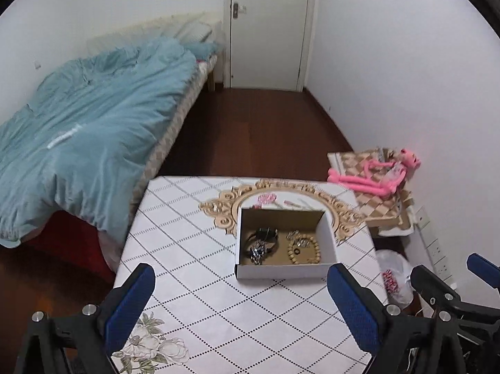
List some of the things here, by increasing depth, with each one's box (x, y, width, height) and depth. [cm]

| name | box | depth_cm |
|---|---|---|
| white cardboard box | [235, 208, 103, 71] | 44.4 |
| white plastic bag | [376, 250, 38, 59] | 68.2 |
| pink plush toy | [327, 149, 94, 49] | 75.4 |

